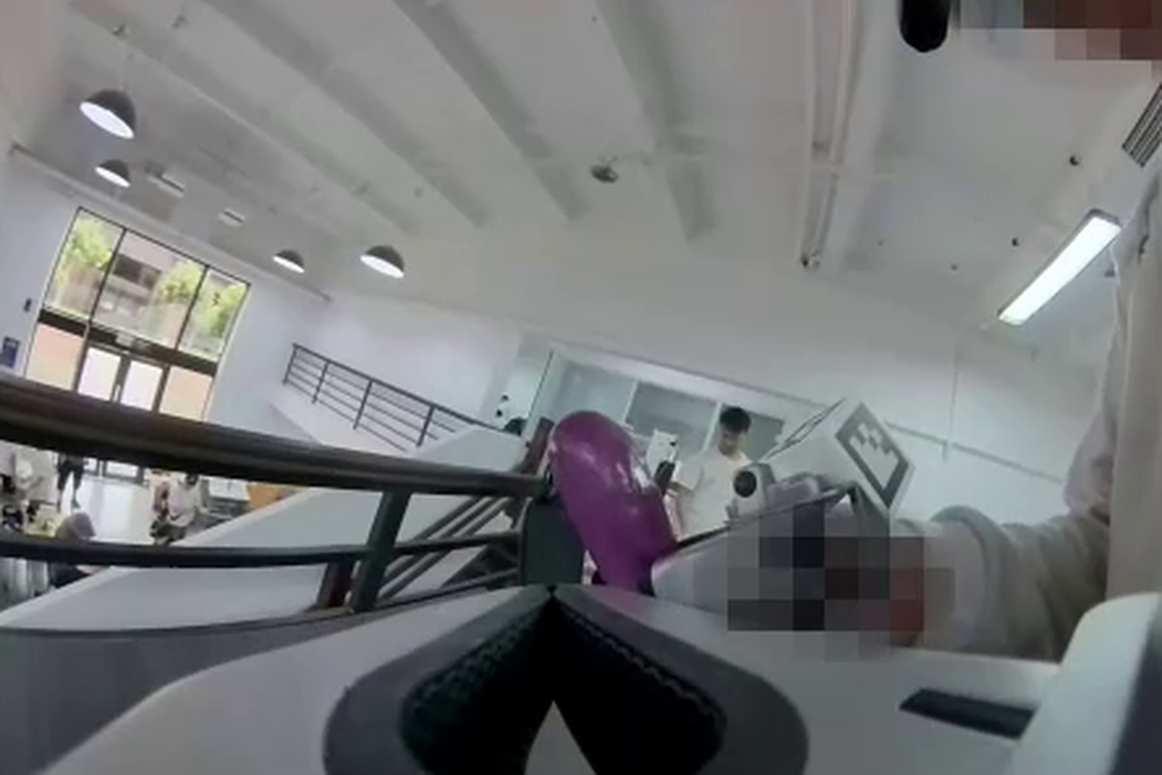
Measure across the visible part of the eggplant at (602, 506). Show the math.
Actual size: about 4.0 cm
Edges: (572, 522), (649, 483)
Size in the image = sqrt((649 - 572)^2 + (522 - 483)^2) = 86 px
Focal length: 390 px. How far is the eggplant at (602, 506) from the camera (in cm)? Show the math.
Depth = focal length * actual size / size in the image = 390 * 4.0 / 86 = 18.1 cm
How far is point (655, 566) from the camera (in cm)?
16.4
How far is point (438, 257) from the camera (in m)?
5.355
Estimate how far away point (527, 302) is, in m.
4.477
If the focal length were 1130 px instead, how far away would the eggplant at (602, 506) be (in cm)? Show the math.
Depth = focal length * actual size / size in the image = 1130 * 4.0 / 86 = 52.6 cm
